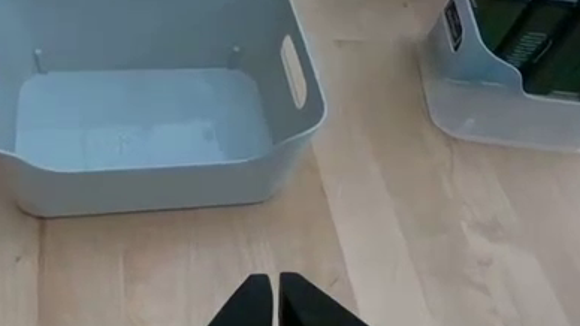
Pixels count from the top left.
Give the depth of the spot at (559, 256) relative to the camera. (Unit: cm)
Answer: 36.0
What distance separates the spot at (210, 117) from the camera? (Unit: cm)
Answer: 35.9
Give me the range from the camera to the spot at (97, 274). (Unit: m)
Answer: 0.270
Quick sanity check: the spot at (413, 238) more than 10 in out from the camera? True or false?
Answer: True.
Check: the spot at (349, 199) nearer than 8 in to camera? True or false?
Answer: False.
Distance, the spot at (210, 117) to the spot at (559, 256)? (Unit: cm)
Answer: 26.7
